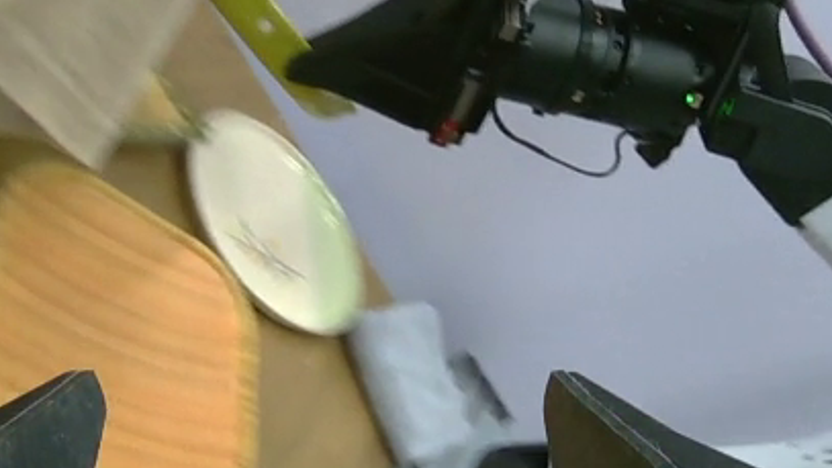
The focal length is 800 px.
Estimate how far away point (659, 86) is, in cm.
38.7
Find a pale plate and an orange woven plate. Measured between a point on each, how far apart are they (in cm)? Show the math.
Pale plate: pixel (272, 217), depth: about 69.4 cm
Orange woven plate: pixel (82, 283), depth: about 47.8 cm
Difference across the image: about 10.9 cm
Depth difference = 69.4 - 47.8 = 21.6 cm
Total distance = sqrt(difference across the image^2 + depth difference^2) = sqrt(10.9^2 + 21.6^2) = 24.2 cm
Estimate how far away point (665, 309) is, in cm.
80.1
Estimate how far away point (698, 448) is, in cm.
10.2
